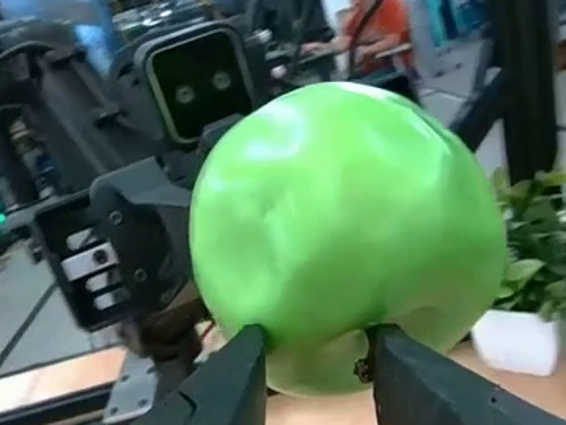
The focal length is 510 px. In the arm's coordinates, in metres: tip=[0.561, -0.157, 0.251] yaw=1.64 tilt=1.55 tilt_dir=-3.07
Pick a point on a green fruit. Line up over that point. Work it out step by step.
Green fruit: at (349, 224)
Where the gripper would land: (318, 343)
Gap right in the image ≈ 0.012 m
Gap up in the image ≈ -0.003 m
Image right, in the arm's axes = (cos(yaw), sin(yaw)) = (cos(1.64), sin(1.64)) = (-0.069, 0.998)
Image up, in the arm's axes = (-sin(yaw), cos(yaw)) = (-0.998, -0.069)
Move = gap right × image right + gap up × image up = 0.012 × (-0.069, 0.998) + (-0.003) × (-0.998, -0.069) = (0.002, 0.012) m
Target = tip + move = (0.561, -0.157) + (0.002, 0.012) = (0.563, -0.145) m
Distance to move = √(0.002² + 0.012²) = 0.012 m
Lined up before the move (within 0.02 m)? 0.012 < 0.02, so yes
